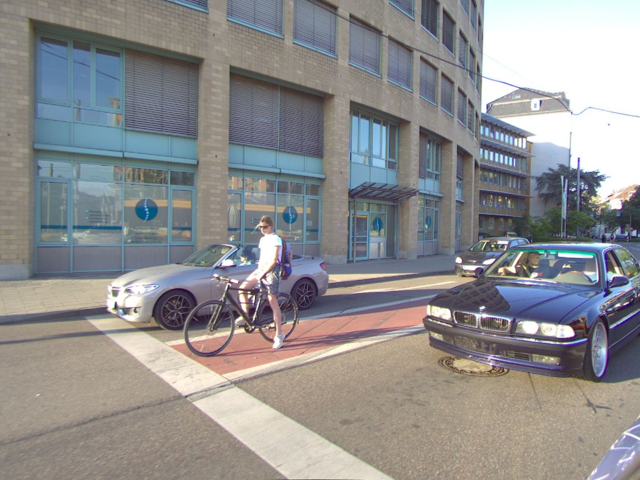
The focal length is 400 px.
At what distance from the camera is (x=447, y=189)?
24.6 m

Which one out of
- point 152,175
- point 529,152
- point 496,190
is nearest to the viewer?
point 152,175

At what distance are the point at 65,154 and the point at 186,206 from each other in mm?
3763

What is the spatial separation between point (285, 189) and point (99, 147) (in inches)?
346

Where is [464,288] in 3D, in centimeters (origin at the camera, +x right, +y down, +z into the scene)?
(182, 59, 502)

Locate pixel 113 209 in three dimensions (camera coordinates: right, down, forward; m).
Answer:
(-6.48, -0.94, 12.41)

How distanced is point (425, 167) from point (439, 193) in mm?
2526

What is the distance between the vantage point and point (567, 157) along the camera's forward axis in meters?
63.2

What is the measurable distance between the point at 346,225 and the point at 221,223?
5.65 metres

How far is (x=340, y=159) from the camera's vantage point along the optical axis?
16551mm

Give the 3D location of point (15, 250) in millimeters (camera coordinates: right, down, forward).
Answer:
(-8185, 276, 10623)

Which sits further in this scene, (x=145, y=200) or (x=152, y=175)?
(x=152, y=175)

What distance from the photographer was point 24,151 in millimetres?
10613

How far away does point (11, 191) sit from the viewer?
414 inches

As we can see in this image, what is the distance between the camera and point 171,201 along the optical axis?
13.3 m

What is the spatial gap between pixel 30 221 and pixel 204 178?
4.91 metres

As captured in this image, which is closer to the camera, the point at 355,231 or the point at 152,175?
the point at 152,175

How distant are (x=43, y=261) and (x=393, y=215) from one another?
1517 centimetres

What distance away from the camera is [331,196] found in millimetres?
16500

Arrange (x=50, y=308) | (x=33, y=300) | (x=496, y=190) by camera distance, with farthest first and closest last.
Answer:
(x=496, y=190), (x=33, y=300), (x=50, y=308)

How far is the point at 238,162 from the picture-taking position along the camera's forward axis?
561 inches

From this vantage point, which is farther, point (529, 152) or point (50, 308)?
point (529, 152)

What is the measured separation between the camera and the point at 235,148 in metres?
14.4
